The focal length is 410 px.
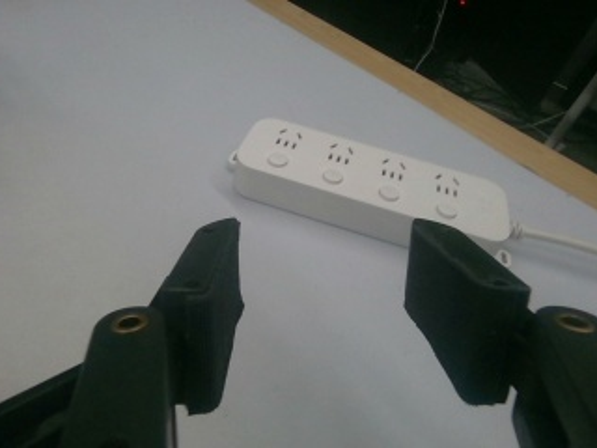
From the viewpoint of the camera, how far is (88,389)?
0.05 m

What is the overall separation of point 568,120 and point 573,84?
17.8 cm

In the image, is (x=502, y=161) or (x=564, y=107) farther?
(x=564, y=107)

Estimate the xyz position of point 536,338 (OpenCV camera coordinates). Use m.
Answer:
(0.039, 0.019, 0.068)

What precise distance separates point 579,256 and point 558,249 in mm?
16

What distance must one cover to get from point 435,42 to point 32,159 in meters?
1.96

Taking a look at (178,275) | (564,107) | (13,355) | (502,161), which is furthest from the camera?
(564,107)

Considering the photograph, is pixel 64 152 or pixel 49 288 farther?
pixel 64 152

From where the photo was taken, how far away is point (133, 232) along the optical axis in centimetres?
27.0

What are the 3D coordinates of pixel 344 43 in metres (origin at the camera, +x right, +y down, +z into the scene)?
(0.063, -0.251, 0.568)

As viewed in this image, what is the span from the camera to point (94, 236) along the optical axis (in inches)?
10.33

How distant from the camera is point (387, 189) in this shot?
0.961 feet

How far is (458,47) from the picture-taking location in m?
1.89

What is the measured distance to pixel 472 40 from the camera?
6.014 ft

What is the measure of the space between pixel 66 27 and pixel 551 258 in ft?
1.75

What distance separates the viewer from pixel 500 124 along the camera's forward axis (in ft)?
1.60

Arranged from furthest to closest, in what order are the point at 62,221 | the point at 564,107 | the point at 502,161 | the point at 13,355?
the point at 564,107 > the point at 502,161 > the point at 62,221 > the point at 13,355

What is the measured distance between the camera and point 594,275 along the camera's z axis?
316mm

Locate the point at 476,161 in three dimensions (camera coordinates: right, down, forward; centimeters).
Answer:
(16.8, -5.9, 39.2)

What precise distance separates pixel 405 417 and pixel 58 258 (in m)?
0.23

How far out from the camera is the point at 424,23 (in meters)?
1.84

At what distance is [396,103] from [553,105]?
1.60 metres

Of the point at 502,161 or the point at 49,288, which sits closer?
the point at 49,288
